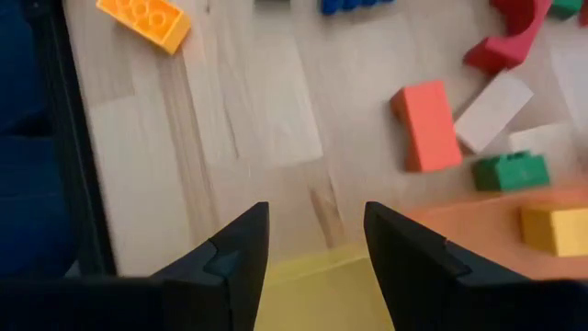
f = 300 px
Counting pixel columns from the left edge, does the orange studded brick near <143, 21> sit in a lower-numbered column than the salmon block near <429, 123>?
Answer: yes
Would turning the camera left swing it away from or toward the orange studded brick near <143, 21>?
Answer: toward
